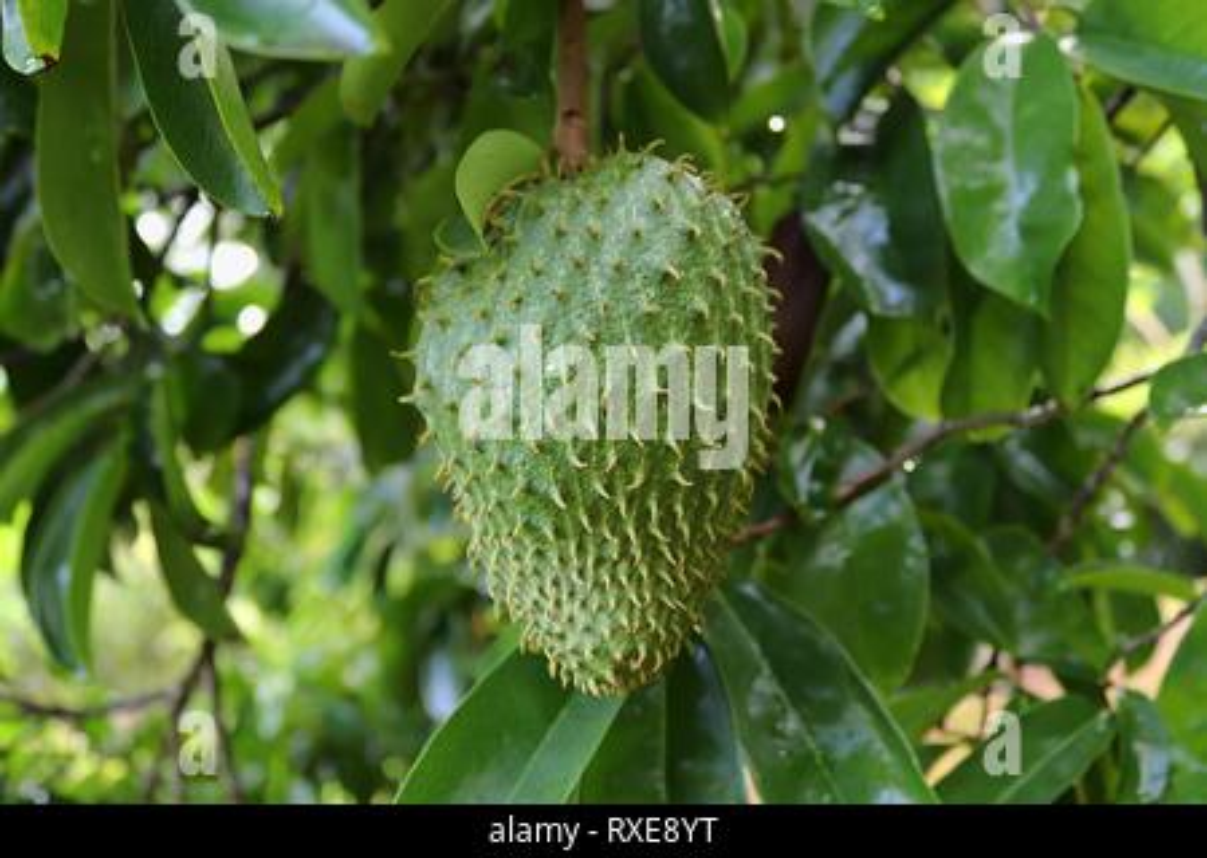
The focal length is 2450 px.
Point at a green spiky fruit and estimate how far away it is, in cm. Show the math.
Pixel: (578, 486)
Edge pixels: (588, 690), (610, 159)
Size in the image = √((610 - 588)² + (690 - 159)²) = 531 px
Real size ≈ 18.6 cm
Distance from the camera = focal length × real size / size in the image = 2450 × 18.6 / 531 = 85.8 cm
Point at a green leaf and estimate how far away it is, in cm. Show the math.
Pixel: (1090, 269)
Edge pixels: (1074, 403), (1093, 95)
Size in the image = √((1093 - 1074)² + (403 - 95)²) = 309 px
Real size ≈ 12.1 cm
Distance from the camera = focal length × real size / size in the image = 2450 × 12.1 / 309 = 95.9 cm
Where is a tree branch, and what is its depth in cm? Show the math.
Pixel: (958, 427)
Edge pixels: (733, 540), (1205, 341)
Size in the image = √((1205 - 733)² + (540 - 341)²) = 512 px
Real size ≈ 21.0 cm
Distance from the camera = focal length × real size / size in the image = 2450 × 21.0 / 512 = 100.5 cm
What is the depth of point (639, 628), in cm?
85.9
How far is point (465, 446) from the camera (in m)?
0.856
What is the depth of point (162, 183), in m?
1.303
